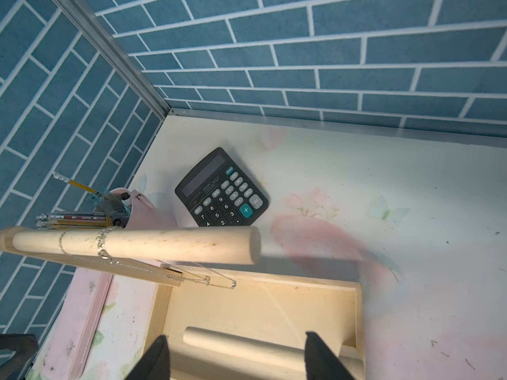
Q1. How far back from the lens is the black calculator at <221, 198>?
A1. It's 16.1 in away.

Q2. Gripper needs to go left or right to reach the black calculator at <221, 198>?
A2. That's left.

